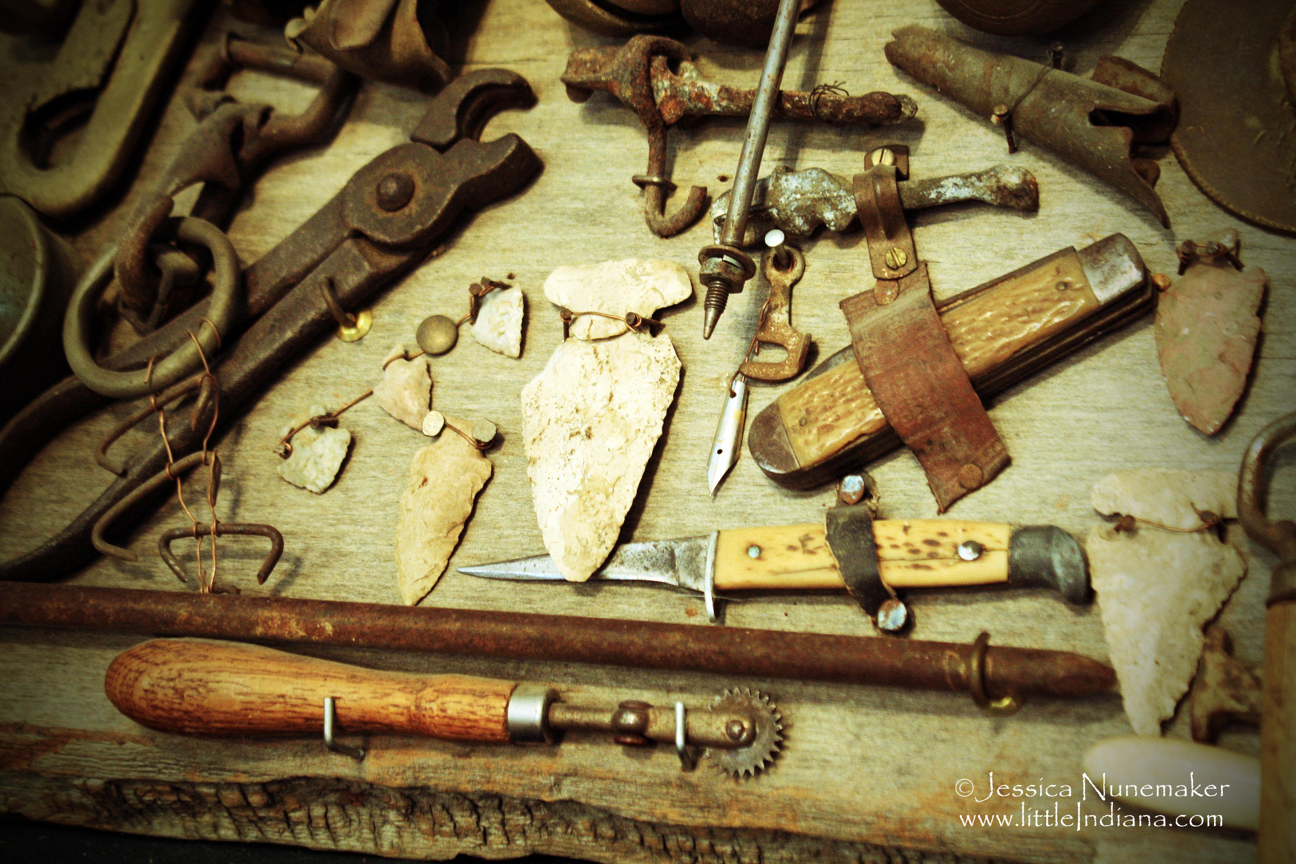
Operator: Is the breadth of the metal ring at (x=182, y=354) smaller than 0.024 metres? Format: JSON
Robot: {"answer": false}
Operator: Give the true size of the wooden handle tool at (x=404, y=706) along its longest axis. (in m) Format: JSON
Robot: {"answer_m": 0.156}
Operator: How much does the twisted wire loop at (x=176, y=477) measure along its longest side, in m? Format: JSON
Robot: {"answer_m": 0.070}
